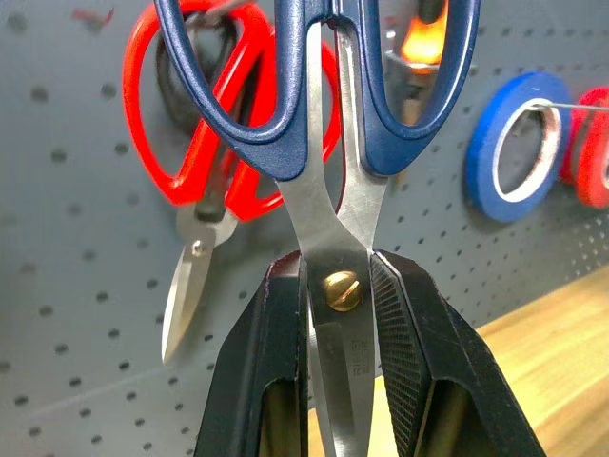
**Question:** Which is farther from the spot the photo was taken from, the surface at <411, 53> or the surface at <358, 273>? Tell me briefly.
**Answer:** The farther one is the surface at <411, 53>.

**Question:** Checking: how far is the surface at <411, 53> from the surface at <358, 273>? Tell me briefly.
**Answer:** Straight line: 6.3 inches.

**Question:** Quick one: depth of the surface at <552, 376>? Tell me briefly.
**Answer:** It's roughly 12.9 inches from the lens.

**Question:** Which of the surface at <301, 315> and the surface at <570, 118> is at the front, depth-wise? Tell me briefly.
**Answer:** The surface at <301, 315> is in front.

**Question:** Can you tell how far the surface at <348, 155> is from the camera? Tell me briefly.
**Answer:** Roughly 3.5 inches from the viewpoint.

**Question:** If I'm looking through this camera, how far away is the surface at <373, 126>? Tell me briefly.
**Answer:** About 3.4 inches from the camera.

